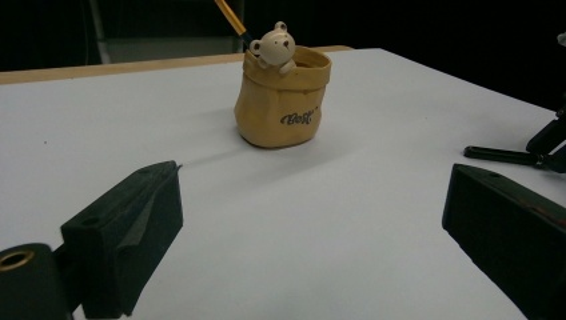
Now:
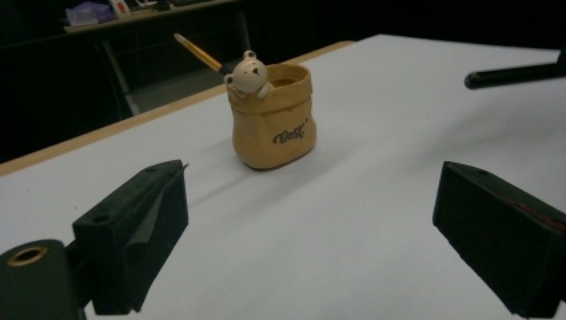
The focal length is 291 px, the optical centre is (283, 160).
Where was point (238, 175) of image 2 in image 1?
[234, 147]
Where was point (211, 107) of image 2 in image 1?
[208, 74]
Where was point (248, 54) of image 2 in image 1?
[280, 25]
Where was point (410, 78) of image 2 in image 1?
[406, 94]
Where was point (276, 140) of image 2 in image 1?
[284, 120]
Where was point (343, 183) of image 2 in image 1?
[341, 177]
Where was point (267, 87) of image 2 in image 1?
[291, 64]
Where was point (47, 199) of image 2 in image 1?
[9, 127]
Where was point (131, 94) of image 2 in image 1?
[105, 41]
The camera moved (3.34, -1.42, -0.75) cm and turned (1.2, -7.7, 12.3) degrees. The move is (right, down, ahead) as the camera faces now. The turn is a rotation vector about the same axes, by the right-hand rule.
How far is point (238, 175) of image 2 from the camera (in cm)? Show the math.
Same point in image 1: (234, 147)
Lens distortion: small
Corrected for the turn = (234, 147) rotated by (-1.2, 7.7, -12.3) degrees = (272, 160)
Parallax in x = 272 - 238 = 34 px
Pixels from centre = 272 - 283 = -11 px
Depth = (focal length * move right - pixels from centre * move ahead) / parallax = (291 * 3.34 - (-11) * (-0.75)) / 34 = (971.94 - 8.25) / 34 = 963.69 / 34 = 28.3 cm
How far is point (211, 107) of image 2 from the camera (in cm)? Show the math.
Same point in image 1: (208, 74)
Lens distortion: small
Corrected for the turn = (208, 74) rotated by (-1.2, 7.7, -12.3) degrees = (233, 96)
Parallax in x = 233 - 211 = 22 px
Pixels from centre = 233 - 283 = -50 px
Depth = (focal length * move right - pixels from centre * move ahead) / parallax = (291 * 3.34 - (-50) * (-0.75)) / 22 = (971.94 - 37.5) / 22 = 934.44 / 22 = 42.5 cm
